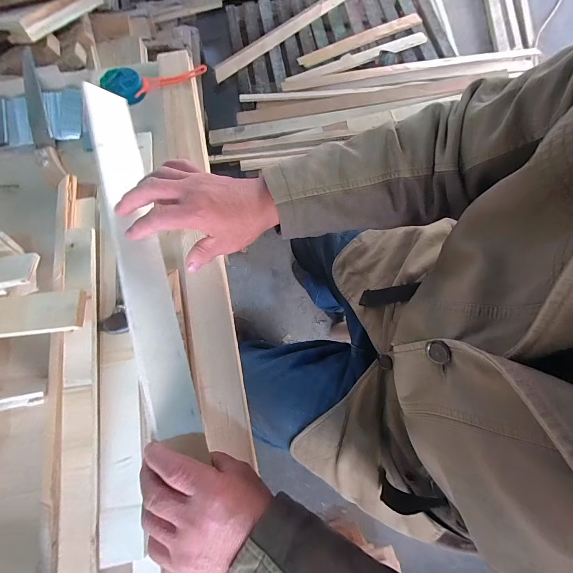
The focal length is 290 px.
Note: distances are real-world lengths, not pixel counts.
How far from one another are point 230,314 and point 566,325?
0.384 meters

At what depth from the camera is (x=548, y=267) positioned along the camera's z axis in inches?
8.03

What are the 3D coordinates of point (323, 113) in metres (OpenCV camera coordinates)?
(0.140, -0.658, 1.098)

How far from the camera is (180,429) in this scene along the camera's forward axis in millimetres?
309

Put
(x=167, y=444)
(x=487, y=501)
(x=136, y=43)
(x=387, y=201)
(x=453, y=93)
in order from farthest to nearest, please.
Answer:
1. (x=453, y=93)
2. (x=136, y=43)
3. (x=387, y=201)
4. (x=167, y=444)
5. (x=487, y=501)

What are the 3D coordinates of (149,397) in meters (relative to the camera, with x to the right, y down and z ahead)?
(-0.142, 0.115, 0.299)

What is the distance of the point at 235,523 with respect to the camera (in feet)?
0.845

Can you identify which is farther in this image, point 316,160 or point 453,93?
point 453,93

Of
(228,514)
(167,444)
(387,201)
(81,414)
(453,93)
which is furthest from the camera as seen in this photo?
(453,93)

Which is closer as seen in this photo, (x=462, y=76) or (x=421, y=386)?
(x=421, y=386)

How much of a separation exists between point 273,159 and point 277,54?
22.90 inches

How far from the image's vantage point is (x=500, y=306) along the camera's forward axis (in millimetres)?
237

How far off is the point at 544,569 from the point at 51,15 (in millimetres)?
1384

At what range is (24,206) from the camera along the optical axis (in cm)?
51.6

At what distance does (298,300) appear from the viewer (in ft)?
3.496

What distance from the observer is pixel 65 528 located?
13.17 inches

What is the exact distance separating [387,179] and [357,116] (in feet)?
3.106

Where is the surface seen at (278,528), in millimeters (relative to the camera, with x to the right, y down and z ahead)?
(-8, 227, 271)

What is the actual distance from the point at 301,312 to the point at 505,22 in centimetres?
173.6

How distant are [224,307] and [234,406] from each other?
0.480 ft

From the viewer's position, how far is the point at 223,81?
4.132 feet

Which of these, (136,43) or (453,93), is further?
(453,93)

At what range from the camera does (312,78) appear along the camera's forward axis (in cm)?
115.3
